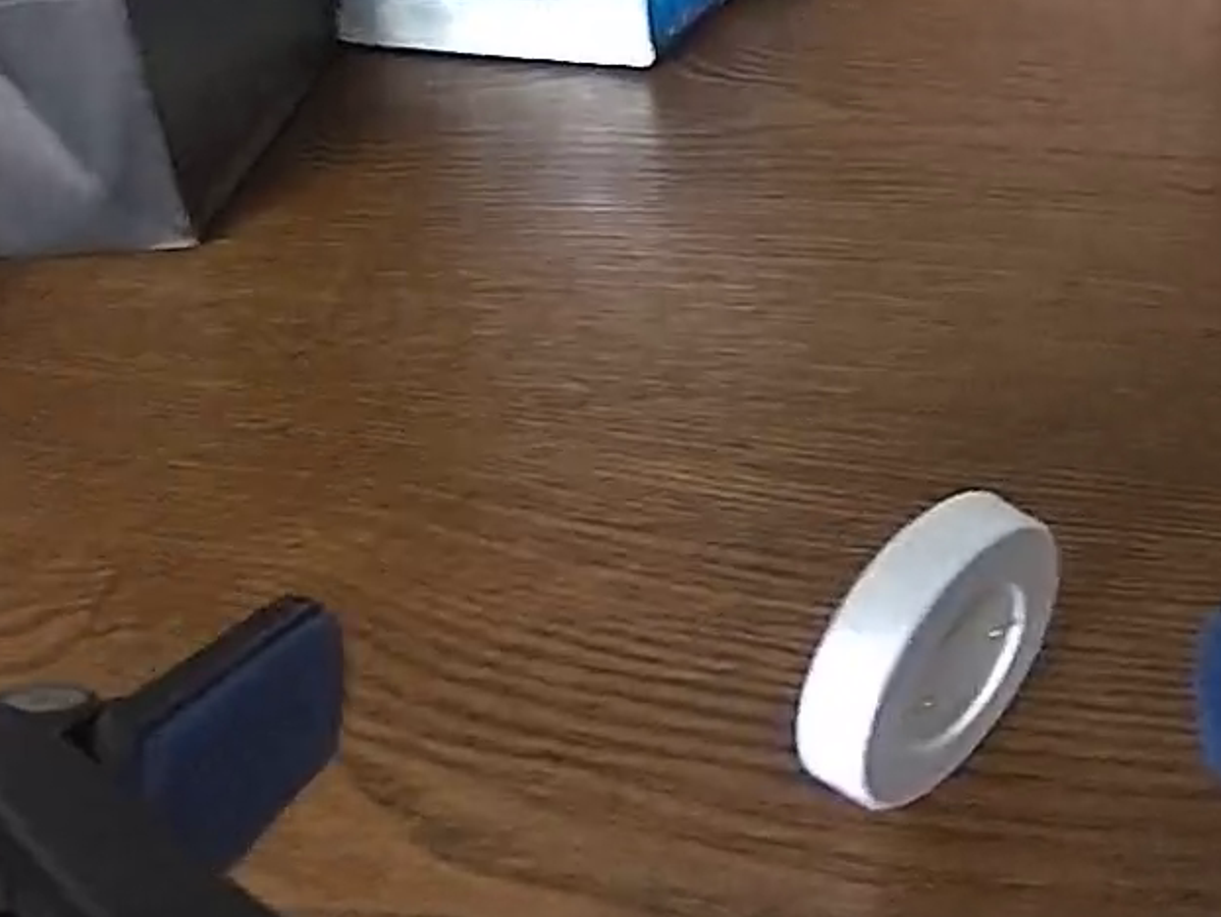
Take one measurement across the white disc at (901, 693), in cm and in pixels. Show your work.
Real size ~ 3.9 cm
Endpoints: (839, 796), (1016, 506)
Apparent size = sqrt((1016 - 839)**2 + (796 - 506)**2) = 340 px
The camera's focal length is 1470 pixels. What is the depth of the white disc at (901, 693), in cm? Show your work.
Distance from the camera = focal length * real size / apparent size = 1470 * 3.9 / 340 = 16.9 cm
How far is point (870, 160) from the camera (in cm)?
33.2
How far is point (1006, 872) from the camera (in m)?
0.167
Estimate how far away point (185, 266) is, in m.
0.311
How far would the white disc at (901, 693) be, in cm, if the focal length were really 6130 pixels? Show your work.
Distance from the camera = focal length * real size / apparent size = 6130 * 3.9 / 340 = 70.3 cm
